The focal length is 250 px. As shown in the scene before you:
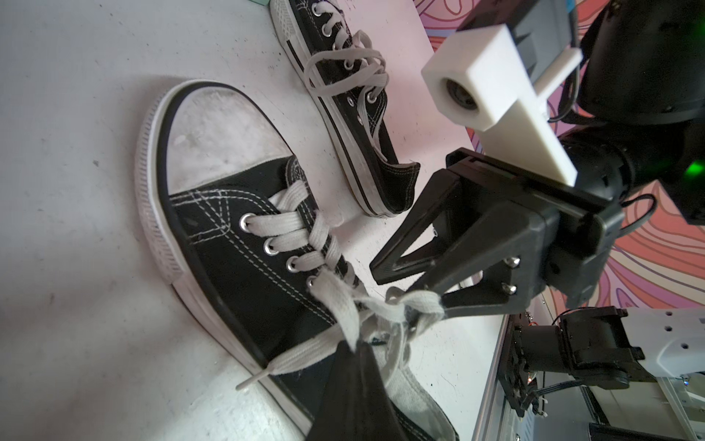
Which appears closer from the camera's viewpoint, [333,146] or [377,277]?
[377,277]

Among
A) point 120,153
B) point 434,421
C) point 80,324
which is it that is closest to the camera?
point 80,324

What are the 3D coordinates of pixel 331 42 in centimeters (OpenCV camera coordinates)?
(-2.0, -14.8, 22.5)

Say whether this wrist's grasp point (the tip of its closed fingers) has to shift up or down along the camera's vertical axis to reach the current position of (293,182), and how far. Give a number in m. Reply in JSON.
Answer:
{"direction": "up", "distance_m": 0.069}

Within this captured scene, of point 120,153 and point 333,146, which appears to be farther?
point 333,146

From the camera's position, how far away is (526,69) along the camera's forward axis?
10.0 cm

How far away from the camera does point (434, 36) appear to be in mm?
640

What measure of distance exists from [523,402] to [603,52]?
40.0 cm

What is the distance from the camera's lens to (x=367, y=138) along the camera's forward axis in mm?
221

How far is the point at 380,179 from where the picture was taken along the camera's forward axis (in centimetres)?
22.0

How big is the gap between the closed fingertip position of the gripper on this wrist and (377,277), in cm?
6.8

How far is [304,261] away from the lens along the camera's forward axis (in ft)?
0.461

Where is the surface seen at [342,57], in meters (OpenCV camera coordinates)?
(-0.009, -0.119, 0.197)

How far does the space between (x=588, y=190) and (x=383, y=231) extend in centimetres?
15.5

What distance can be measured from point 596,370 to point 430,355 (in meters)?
0.245

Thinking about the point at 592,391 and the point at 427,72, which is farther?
the point at 592,391

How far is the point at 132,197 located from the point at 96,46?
7.8 cm

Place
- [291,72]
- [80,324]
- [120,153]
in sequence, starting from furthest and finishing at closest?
[291,72]
[120,153]
[80,324]

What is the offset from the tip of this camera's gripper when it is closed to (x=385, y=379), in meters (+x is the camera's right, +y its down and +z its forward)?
(0.018, 0.037, 0.045)

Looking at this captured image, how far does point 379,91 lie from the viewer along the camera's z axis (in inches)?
8.92

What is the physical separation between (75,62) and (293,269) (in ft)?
0.465

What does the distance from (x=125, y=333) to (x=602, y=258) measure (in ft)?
0.749

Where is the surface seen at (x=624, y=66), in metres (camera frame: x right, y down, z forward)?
(0.148, -0.076, 0.134)

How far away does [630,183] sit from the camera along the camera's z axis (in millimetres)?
154

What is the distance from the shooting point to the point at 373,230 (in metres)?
0.244

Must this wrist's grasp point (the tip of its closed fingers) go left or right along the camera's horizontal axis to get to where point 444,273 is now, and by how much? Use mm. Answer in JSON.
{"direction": "right", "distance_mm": 49}

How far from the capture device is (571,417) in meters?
0.511
